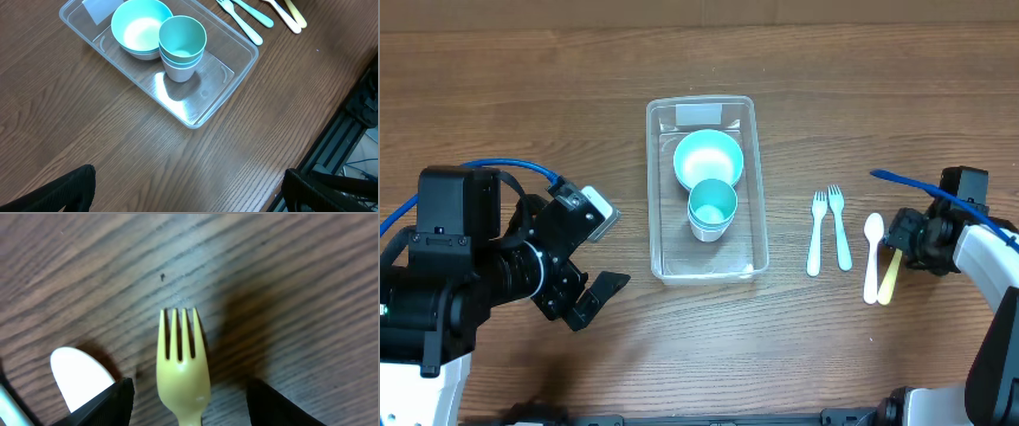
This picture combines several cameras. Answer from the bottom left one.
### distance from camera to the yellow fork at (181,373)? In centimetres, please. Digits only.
9.2

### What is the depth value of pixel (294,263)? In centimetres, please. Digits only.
8.6

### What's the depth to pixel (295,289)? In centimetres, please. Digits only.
8.8

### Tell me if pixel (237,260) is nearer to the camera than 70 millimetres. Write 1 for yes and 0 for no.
0

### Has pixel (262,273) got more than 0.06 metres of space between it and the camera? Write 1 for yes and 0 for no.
1

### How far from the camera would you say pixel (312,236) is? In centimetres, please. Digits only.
8.4

